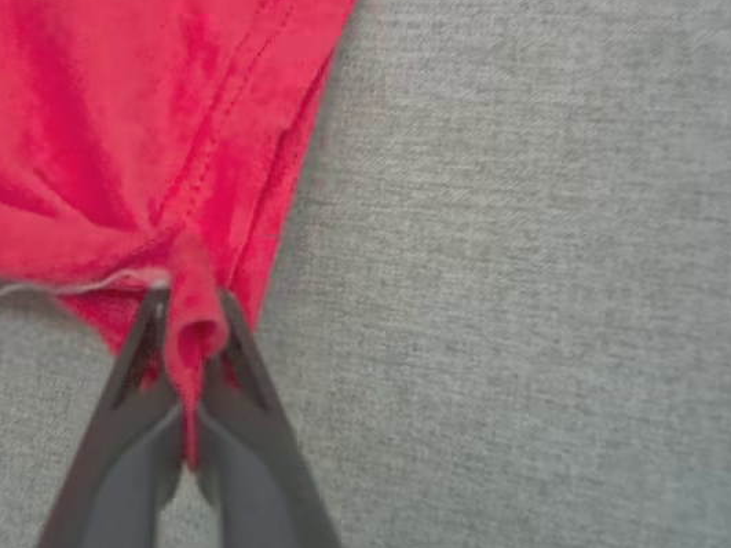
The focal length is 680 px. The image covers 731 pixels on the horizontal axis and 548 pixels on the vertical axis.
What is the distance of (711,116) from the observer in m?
0.159

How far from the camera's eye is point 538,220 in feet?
0.509

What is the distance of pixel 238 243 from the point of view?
14.4 centimetres

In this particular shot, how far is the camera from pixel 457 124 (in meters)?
0.159

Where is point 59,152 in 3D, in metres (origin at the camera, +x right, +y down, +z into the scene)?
(-0.072, -0.029, 0.150)

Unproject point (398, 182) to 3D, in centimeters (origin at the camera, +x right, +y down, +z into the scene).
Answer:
(0.7, -2.0, 15.7)

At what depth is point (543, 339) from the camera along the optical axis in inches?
5.97

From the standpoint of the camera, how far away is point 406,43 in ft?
0.534

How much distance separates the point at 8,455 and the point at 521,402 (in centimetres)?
11.6

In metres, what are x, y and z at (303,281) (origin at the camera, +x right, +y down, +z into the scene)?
(-0.014, 0.002, 0.154)

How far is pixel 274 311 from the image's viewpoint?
153mm

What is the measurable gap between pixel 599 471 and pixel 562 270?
3.9cm

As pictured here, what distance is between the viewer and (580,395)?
15.0cm

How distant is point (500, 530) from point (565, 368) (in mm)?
34

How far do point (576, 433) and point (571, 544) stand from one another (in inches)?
0.83

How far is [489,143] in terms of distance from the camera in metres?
0.158

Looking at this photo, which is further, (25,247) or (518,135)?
(518,135)

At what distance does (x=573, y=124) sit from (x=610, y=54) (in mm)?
18
